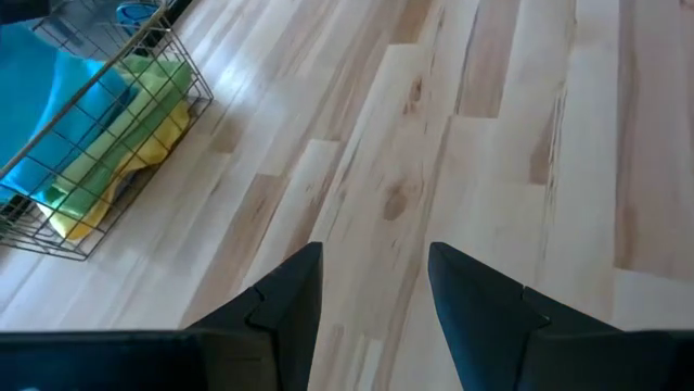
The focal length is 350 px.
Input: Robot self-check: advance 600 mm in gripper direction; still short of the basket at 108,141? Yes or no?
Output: no
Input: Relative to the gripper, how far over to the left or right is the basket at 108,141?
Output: 257 mm left
